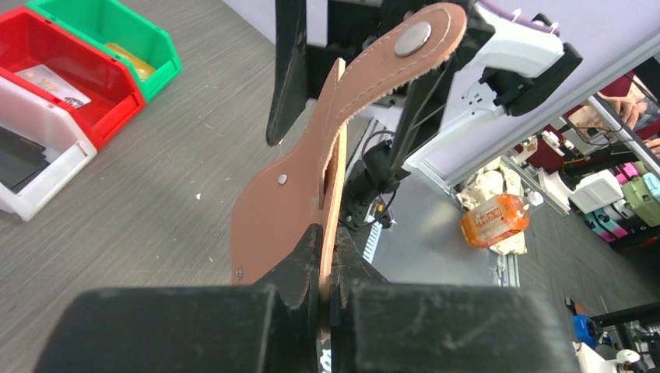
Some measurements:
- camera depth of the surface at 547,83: 19.2 in
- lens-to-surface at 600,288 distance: 138.5 in
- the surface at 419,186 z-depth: 35.9 in
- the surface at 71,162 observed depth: 16.5 in
